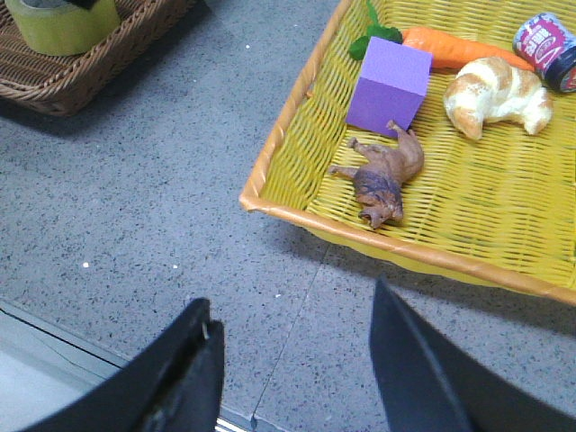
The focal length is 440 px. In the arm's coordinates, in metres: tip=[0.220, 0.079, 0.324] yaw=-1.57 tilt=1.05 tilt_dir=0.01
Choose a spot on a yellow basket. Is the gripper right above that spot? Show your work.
Yellow basket: pixel (490, 206)
Going straight down, the gripper lands: below the image
Gap right in the image ≈ 0.169 m
Gap up in the image ≈ 0.193 m
Image right, in the arm's axes = (cos(yaw), sin(yaw)) = (cos(-1.57), sin(-1.57)) = (0.001, -1.000)
Image up, in the arm's axes = (-sin(yaw), cos(yaw)) = (1.000, 0.001)
Move = gap right × image right + gap up × image up = 0.169 × (0.001, -1.000) + 0.193 × (1.000, 0.001) = (0.193, -0.169) m
New position = tip + move = (0.220, 0.079) + (0.193, -0.169) = (0.413, -0.090) m
Distance to move = √(0.193² + (-0.169)²) = 0.257 m
Lined up (within 0.02 m)? 0.257 ≥ 0.02, so no
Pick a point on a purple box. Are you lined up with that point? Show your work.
Purple box: pixel (391, 89)
Going straight down, the gripper lands: below the image
Gap right in the image ≈ 0.087 m
Gap up in the image ≈ 0.275 m
Image right, in the arm's axes = (cos(yaw), sin(yaw)) = (cos(-1.57), sin(-1.57)) = (0.001, -1.000)
Image up, in the arm's axes = (-sin(yaw), cos(yaw)) = (1.000, 0.001)
Move = gap right × image right + gap up × image up = 0.087 × (0.001, -1.000) + 0.275 × (1.000, 0.001) = (0.275, -0.087) m
New position = tip + move = (0.220, 0.079) + (0.275, -0.087) = (0.495, -0.008) m
Distance to move = √(0.275² + (-0.087)²) = 0.288 m
Lined up (within 0.02 m)? 0.288 ≥ 0.02, so no
